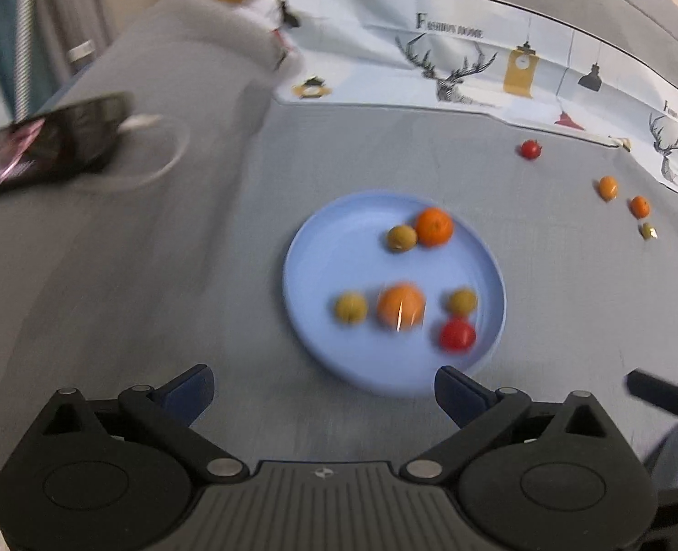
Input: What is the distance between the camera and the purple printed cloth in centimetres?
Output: no purple printed cloth in this image
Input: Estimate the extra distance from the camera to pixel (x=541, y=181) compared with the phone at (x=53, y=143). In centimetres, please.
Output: 26.2
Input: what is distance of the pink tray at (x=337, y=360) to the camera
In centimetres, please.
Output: not visible
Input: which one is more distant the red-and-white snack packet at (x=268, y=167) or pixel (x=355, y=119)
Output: red-and-white snack packet not visible
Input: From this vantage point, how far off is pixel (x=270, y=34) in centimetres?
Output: 31.8
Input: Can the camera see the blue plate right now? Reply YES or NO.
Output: YES
